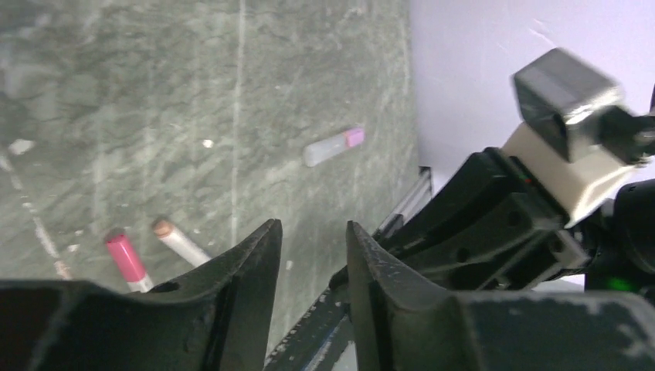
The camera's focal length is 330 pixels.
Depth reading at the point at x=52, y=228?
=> 180mm
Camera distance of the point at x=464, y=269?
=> 187mm
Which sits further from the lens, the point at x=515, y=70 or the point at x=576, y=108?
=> The point at x=515, y=70
